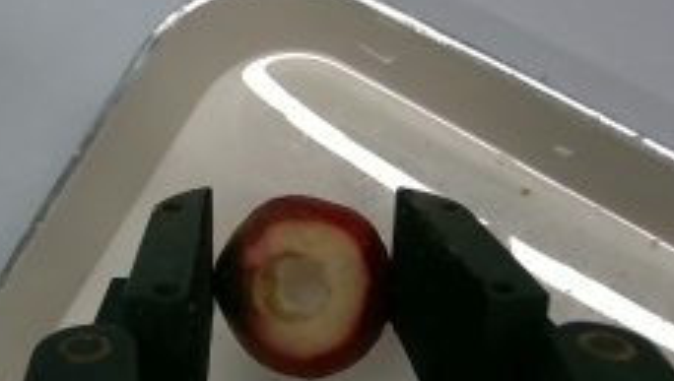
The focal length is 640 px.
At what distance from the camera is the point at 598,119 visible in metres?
0.105

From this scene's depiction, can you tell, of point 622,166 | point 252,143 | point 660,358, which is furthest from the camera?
point 252,143

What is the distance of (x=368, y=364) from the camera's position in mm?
120

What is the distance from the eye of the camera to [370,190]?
0.408ft

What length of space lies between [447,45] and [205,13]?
0.146ft

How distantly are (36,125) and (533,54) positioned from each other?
106mm

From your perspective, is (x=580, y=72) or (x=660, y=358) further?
(x=580, y=72)

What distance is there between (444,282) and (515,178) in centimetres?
4.5

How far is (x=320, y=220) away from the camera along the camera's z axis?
3.32 inches

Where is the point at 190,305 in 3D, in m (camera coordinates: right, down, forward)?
(-0.017, 0.013, 0.071)

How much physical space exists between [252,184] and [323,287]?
1.91 inches

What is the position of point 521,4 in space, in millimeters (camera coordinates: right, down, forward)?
(34, -35, 128)

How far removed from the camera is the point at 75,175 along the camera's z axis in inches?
4.59

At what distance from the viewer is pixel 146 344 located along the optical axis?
6.9 cm

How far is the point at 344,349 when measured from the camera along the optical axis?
0.273 feet

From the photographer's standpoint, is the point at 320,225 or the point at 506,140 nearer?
the point at 320,225

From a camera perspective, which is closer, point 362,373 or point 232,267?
point 232,267

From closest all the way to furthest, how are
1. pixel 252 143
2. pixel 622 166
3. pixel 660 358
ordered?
pixel 660 358
pixel 622 166
pixel 252 143

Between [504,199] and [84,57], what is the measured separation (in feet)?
0.309

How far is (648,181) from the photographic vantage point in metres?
0.108

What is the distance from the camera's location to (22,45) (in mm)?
142

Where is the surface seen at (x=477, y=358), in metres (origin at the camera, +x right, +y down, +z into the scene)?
(0.015, 0.019, 0.074)

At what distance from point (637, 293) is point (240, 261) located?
2.79 inches
